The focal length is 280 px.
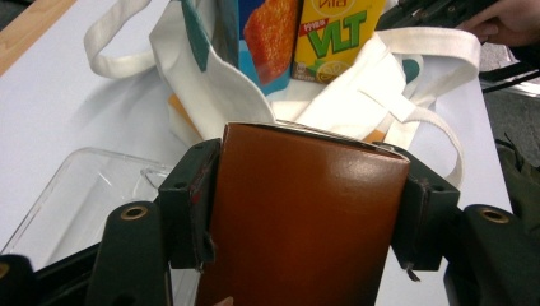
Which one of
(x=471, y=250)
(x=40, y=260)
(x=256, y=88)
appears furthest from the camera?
(x=40, y=260)

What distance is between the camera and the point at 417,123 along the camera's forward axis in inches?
10.60

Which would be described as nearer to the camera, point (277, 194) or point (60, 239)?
point (277, 194)

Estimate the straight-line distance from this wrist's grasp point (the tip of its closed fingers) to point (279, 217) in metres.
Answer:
0.036

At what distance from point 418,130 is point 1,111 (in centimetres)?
40.1

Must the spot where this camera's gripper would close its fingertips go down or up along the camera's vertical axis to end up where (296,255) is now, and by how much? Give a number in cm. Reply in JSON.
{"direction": "down", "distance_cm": 2.2}

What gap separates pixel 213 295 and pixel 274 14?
0.634 feet

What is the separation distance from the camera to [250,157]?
0.266 feet

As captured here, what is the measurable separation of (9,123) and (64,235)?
13.5 centimetres

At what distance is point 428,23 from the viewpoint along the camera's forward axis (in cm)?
26.8

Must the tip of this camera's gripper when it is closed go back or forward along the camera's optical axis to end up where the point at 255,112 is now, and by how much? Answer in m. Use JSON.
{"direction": "forward", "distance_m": 0.034}

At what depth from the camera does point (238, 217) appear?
0.082 m

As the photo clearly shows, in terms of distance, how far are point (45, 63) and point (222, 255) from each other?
33.8 cm

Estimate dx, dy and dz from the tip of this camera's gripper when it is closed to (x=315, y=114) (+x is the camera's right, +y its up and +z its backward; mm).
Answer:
(21, 34, -74)

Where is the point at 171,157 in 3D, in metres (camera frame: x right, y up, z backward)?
(-0.087, -0.004, -0.244)

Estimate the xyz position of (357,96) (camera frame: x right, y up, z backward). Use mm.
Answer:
(63, 41, -200)

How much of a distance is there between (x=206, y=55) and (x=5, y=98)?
0.256m

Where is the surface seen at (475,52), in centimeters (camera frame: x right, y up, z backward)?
(18.0, 8.8, -24.0)

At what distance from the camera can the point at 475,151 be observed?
10.35 inches

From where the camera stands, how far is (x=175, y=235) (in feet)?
0.243

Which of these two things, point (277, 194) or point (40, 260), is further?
point (40, 260)

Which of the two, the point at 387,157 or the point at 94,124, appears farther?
the point at 94,124

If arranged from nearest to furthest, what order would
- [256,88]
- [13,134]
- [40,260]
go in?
1. [256,88]
2. [40,260]
3. [13,134]

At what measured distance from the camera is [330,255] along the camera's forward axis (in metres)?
0.079

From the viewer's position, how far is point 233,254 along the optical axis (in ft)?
0.270

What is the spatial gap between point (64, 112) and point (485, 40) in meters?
0.460

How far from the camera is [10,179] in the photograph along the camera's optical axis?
228mm
